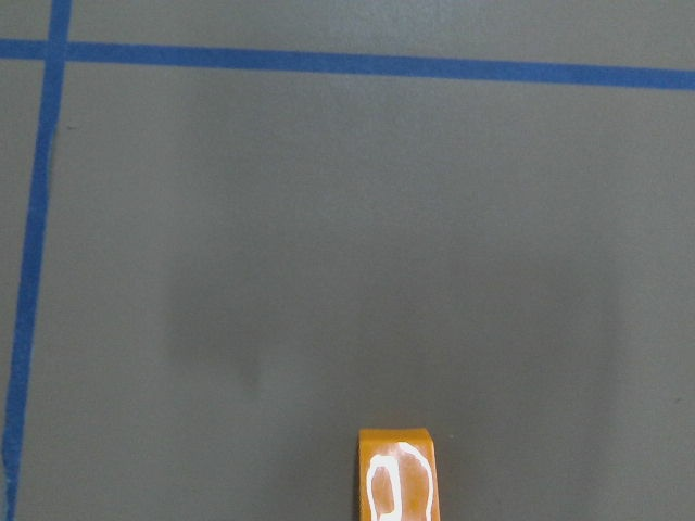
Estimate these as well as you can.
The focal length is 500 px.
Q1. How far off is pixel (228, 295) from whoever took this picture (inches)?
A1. 9.3in

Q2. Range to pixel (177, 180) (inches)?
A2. 9.4in

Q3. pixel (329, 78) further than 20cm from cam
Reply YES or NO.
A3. YES

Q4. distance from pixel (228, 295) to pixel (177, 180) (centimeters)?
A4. 6.0cm

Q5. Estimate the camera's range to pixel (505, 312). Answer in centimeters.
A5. 23.4cm

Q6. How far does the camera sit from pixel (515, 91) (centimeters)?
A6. 24.1cm

